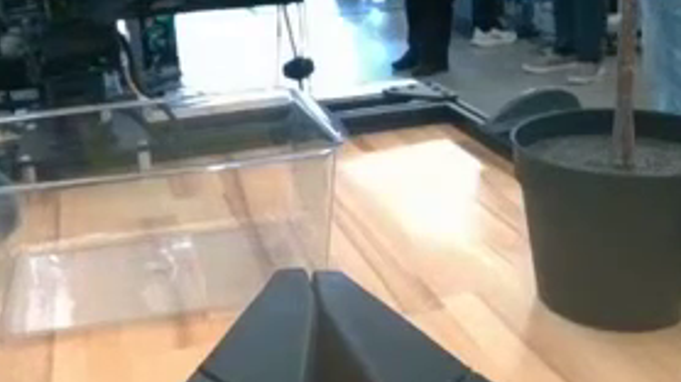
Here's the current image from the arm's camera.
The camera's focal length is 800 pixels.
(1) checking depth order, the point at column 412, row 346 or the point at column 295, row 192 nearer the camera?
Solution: The point at column 412, row 346
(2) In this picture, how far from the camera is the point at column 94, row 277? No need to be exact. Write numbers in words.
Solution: Forty-six centimetres
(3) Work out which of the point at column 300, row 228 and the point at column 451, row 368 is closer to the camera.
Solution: The point at column 451, row 368
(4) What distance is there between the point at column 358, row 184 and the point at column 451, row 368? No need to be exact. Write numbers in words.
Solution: Sixty centimetres
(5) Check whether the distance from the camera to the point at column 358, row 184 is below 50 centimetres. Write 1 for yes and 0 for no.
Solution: 0
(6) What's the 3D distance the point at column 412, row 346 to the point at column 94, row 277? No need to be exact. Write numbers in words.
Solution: Forty centimetres
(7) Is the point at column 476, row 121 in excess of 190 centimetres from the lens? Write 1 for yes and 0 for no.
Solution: 0
